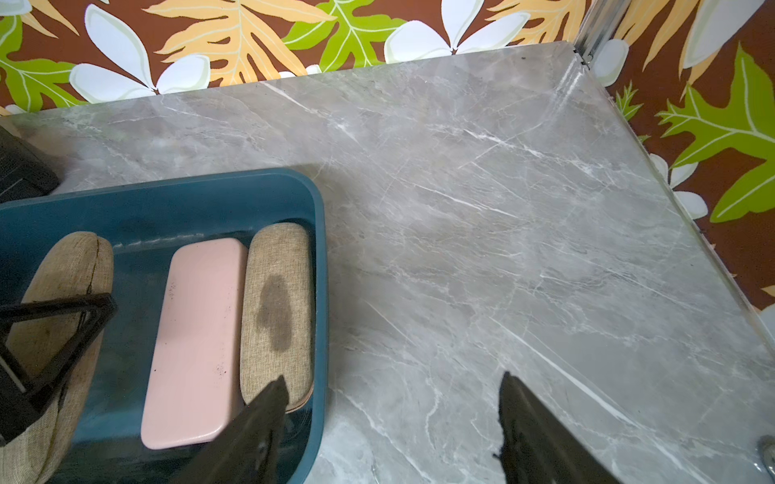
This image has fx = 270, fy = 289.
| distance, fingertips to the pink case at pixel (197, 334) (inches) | 8.6 |
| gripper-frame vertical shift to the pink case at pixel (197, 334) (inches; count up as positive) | -3.4 |
